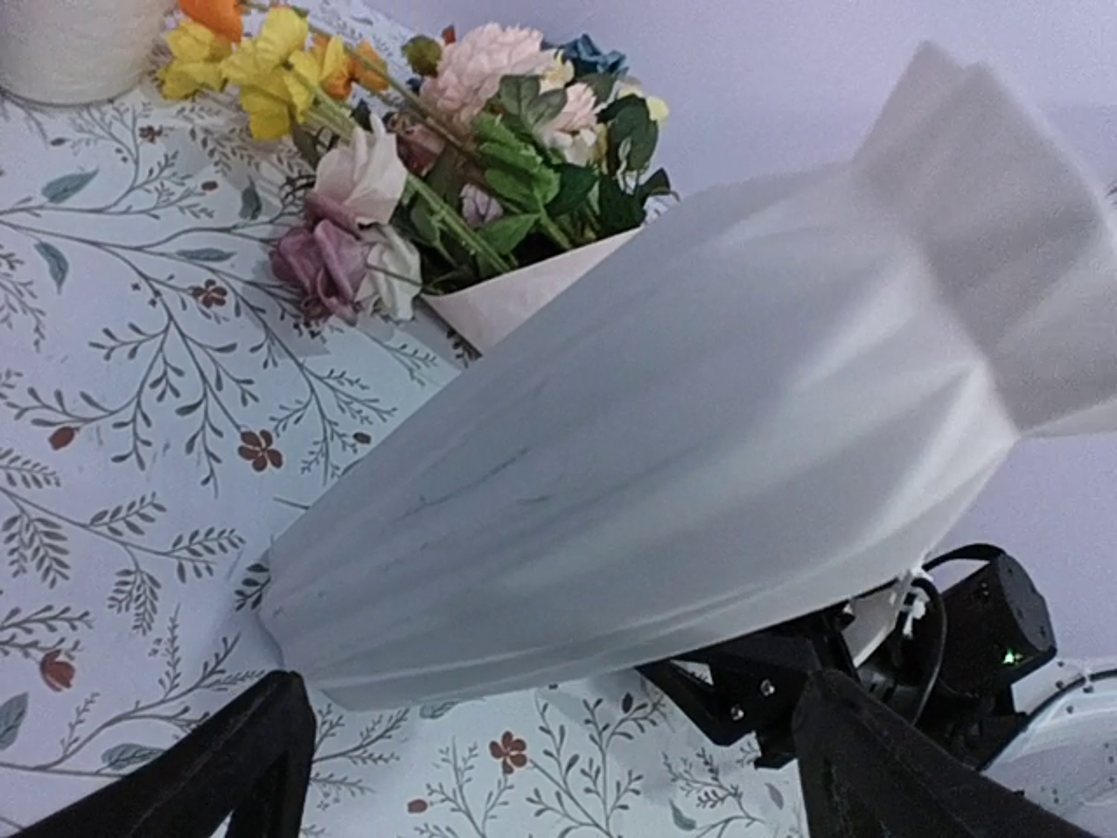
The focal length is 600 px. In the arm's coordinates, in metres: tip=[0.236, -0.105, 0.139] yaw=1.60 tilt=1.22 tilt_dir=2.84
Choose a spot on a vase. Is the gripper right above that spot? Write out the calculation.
Vase: pixel (491, 309)
Spot straight below the gripper: (292, 733)
Gap right in the image ≈ 0.042 m
Gap up in the image ≈ 0.202 m
Image right, in the arm's axes = (cos(yaw), sin(yaw)) = (cos(1.60), sin(1.60)) = (-0.029, 1.000)
Image up, in the arm's axes = (-sin(yaw), cos(yaw)) = (-1.000, -0.029)
Move = gap right × image right + gap up × image up = 0.042 × (-0.029, 1.000) + 0.202 × (-1.000, -0.029) = (-0.203, 0.036) m
Target = tip + move = (0.236, -0.105) + (-0.203, 0.036) = (0.033, -0.069) m
Length of the move = √((-0.203)² + 0.036²) = 0.206 m
Lined up (within 0.02 m)? 0.206 ≥ 0.02, so no
